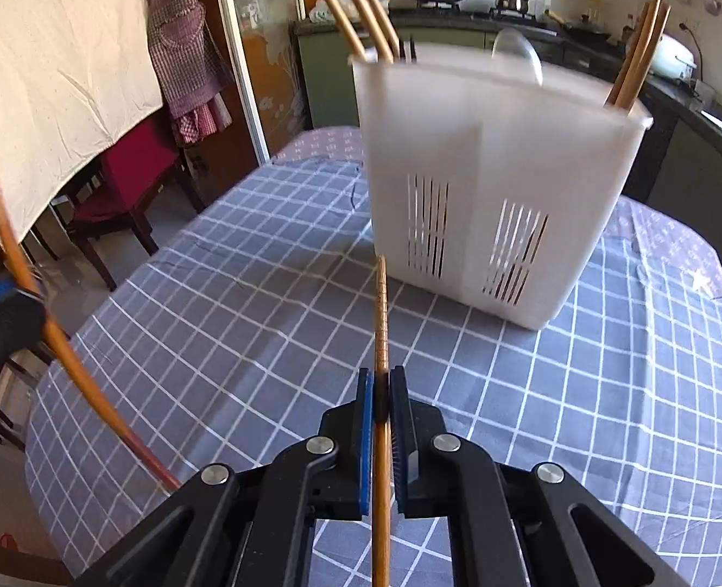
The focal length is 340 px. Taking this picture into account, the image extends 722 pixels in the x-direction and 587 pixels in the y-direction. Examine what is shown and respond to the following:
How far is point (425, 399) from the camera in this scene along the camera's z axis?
0.19m

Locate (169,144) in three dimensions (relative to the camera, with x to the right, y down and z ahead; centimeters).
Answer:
(-81.4, -63.1, 114.5)

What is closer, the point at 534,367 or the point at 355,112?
the point at 534,367

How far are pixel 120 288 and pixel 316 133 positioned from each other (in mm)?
335

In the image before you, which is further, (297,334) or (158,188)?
(158,188)

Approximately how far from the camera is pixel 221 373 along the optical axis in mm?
214

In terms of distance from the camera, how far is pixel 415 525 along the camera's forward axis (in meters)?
0.14

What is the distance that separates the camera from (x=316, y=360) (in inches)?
8.44

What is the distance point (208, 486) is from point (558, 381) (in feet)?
0.66

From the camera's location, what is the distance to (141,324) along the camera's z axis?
9.90 inches

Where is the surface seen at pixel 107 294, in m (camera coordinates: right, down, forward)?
(-1.295, -0.002, 1.344)

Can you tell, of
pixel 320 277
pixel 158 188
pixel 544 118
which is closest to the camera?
pixel 544 118

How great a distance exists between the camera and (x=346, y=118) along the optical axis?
1594 millimetres

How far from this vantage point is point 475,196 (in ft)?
0.52

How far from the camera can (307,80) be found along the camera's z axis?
1.42 meters

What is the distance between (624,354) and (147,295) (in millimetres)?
406

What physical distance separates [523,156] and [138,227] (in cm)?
132.4

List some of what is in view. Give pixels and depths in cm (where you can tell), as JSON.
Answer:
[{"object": "white slotted utensil holder", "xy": [493, 180], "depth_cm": 14.4}, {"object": "lighter orange-brown chopstick", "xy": [381, 321]}]
